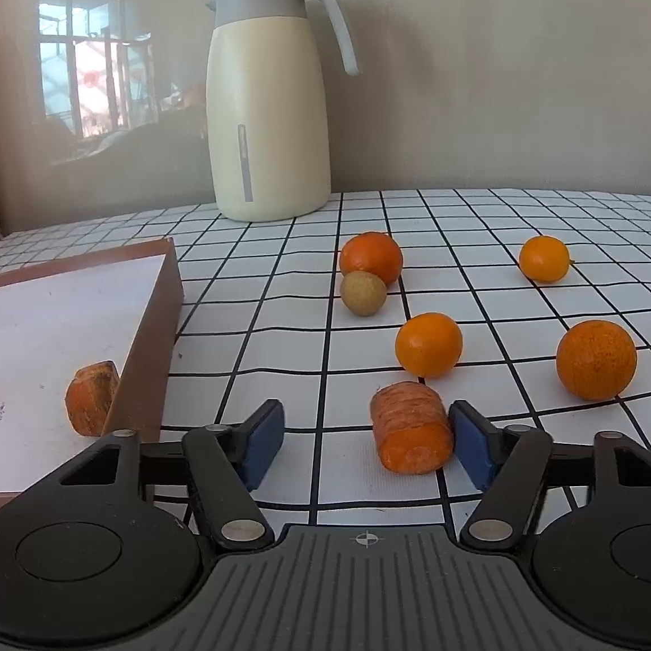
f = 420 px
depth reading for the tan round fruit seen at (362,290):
24.2 cm
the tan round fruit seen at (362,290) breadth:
2.7 cm
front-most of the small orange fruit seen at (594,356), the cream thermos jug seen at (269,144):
the small orange fruit
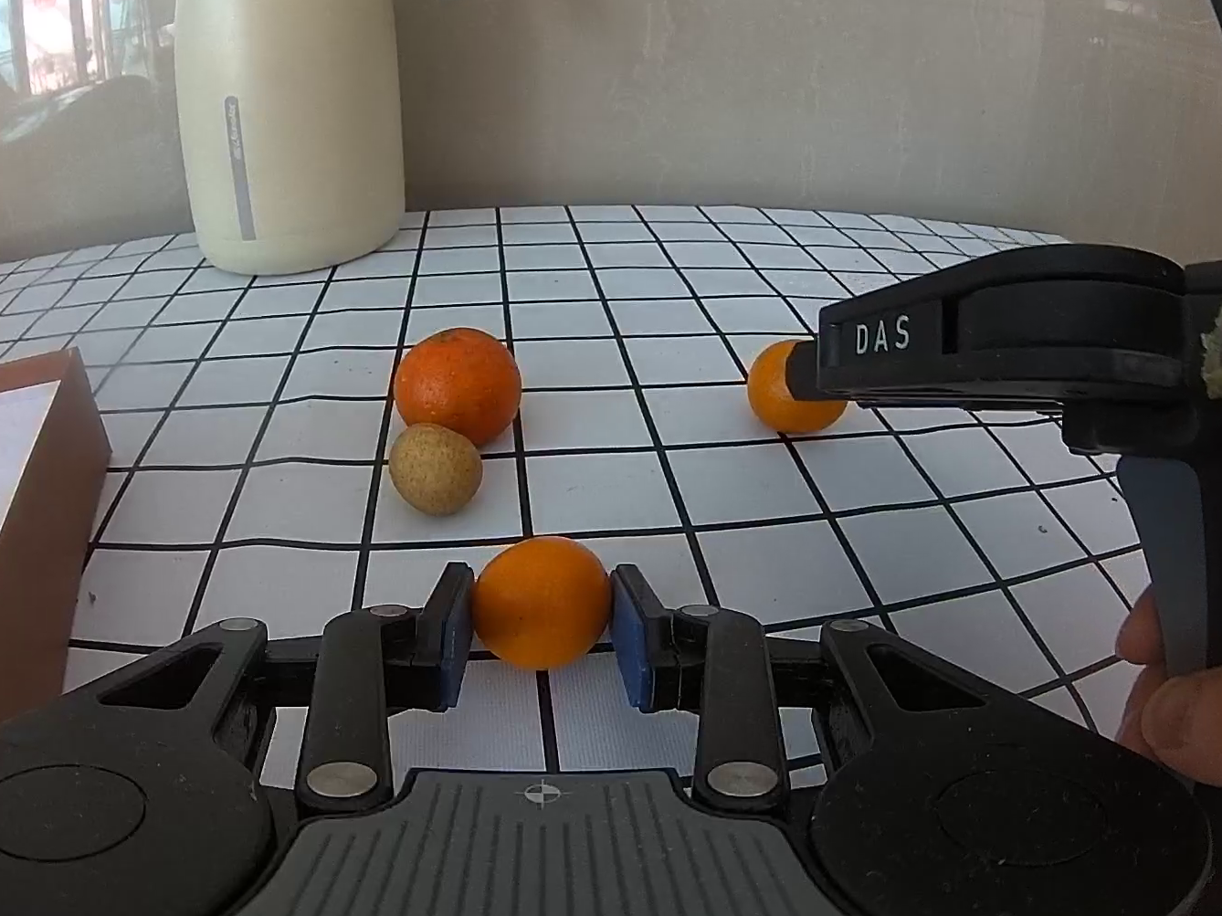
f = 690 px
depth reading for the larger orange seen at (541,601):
13.5 cm
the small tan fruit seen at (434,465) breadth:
2.7 cm
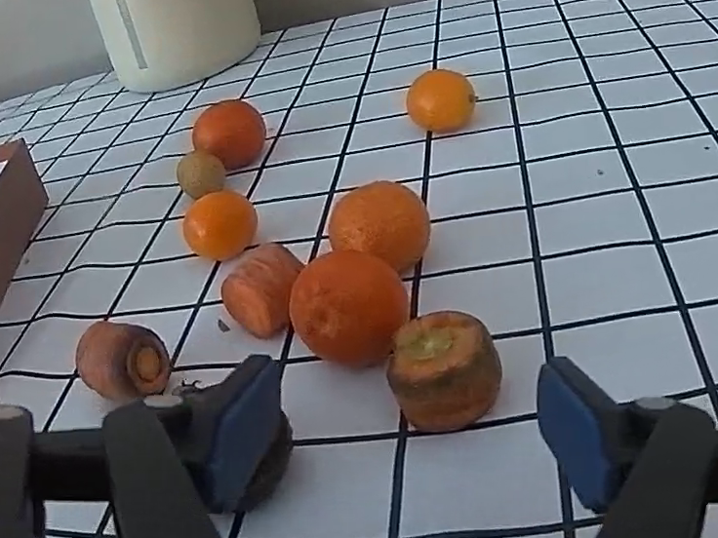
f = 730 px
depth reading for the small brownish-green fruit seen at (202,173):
37.0 cm
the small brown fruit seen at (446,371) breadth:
3.3 cm
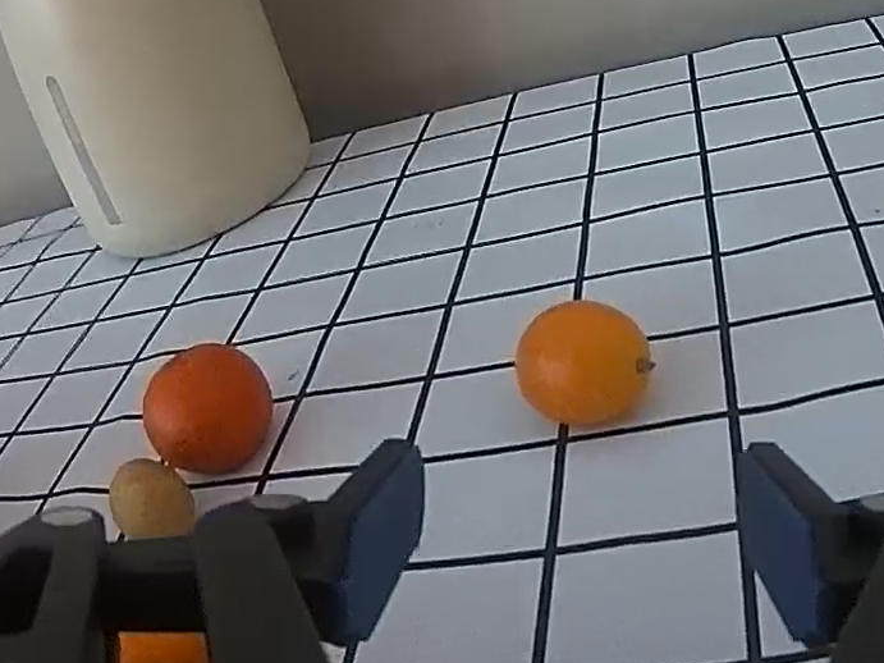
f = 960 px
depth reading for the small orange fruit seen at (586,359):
24.6 cm
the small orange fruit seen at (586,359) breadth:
3.5 cm
